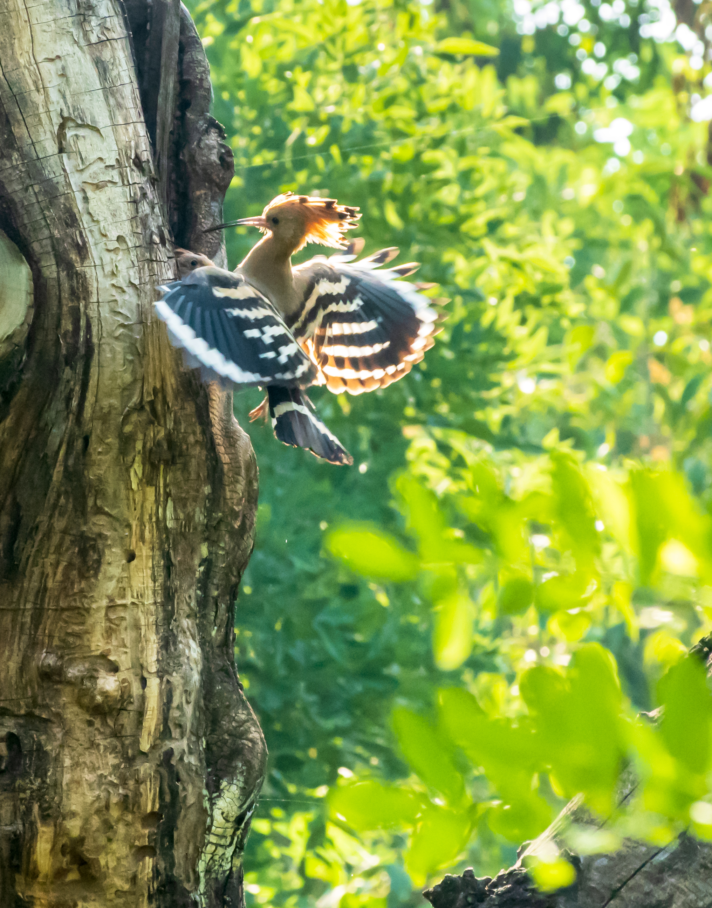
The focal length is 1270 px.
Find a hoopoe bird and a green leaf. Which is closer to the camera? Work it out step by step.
Hoopoe bird: at (299, 318), depth ≈ 123.9 cm
Green leaf: at (428, 754), depth ≈ 61.2 cm
Compare the depths: 61.2 < 123.9
Closer: green leaf
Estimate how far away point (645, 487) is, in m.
0.59
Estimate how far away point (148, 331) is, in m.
0.99
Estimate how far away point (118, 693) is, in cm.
96.4
